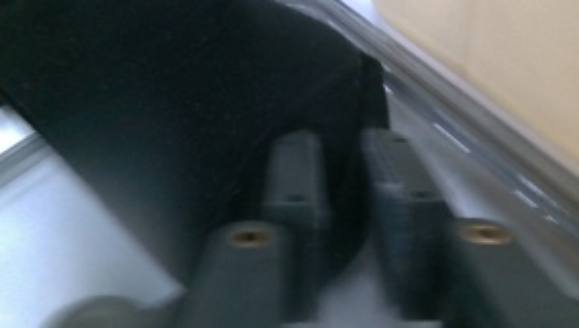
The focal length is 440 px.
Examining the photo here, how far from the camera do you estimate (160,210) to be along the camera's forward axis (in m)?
0.109

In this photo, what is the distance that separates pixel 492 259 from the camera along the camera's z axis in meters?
0.065

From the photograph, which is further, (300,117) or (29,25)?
(29,25)

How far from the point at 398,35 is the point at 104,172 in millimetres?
99

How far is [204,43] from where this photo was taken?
0.469 ft

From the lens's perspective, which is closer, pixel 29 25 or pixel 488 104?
pixel 488 104

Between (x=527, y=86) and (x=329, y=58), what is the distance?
0.053m

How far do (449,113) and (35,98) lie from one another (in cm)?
12.7

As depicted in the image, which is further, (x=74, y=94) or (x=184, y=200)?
(x=74, y=94)

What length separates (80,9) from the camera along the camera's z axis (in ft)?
0.533

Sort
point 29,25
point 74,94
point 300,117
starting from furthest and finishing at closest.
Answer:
point 29,25 → point 74,94 → point 300,117

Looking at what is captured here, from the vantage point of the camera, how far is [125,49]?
14.8cm

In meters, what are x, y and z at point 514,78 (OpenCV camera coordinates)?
(0.056, -0.021, 0.108)

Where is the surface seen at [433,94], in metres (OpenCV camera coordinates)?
(0.043, -0.021, 0.131)

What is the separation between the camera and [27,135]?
15.2 cm

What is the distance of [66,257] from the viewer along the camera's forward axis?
0.129 meters

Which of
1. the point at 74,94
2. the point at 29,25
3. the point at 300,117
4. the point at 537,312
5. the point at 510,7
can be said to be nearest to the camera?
the point at 537,312

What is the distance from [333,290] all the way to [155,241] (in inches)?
1.64

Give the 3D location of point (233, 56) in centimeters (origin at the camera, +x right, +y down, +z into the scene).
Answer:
(-1.7, -3.4, 13.7)

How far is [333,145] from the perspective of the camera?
0.360 ft

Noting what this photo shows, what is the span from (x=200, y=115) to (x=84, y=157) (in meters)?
0.034

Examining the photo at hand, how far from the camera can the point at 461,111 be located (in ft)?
0.413

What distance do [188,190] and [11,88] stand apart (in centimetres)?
7.8
